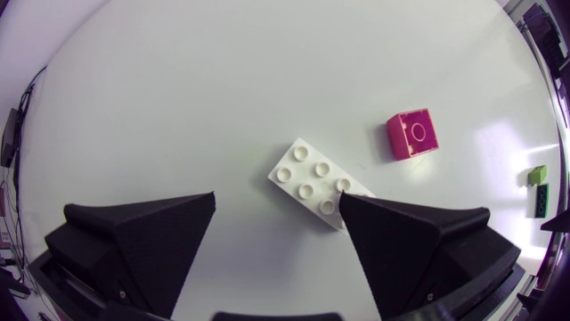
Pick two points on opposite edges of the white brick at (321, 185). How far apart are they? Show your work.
Physical size ≈ 3.1 cm
Edge pixels: (305, 207), (336, 166)
Size in pixels = sqrt((336 - 305)^2 + (207 - 166)^2) = 51 px
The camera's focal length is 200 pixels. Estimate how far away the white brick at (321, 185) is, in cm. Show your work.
Distance = focal length * physical size / size in pixels = 200 * 3.1 / 51 = 12.2 cm
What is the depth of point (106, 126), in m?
0.156
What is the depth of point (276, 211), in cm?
13.3
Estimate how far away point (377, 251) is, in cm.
7.0
